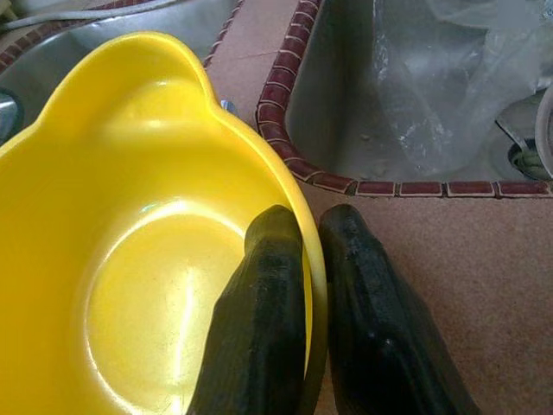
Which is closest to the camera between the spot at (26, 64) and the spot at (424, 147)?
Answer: The spot at (424, 147)
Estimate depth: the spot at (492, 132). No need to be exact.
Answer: Around 333 millimeters
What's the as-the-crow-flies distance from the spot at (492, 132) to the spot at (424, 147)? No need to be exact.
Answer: Around 62 millimeters
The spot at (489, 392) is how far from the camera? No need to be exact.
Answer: Around 110 millimeters
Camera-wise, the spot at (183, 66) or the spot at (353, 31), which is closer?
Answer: The spot at (183, 66)
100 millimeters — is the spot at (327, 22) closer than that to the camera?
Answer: Nope
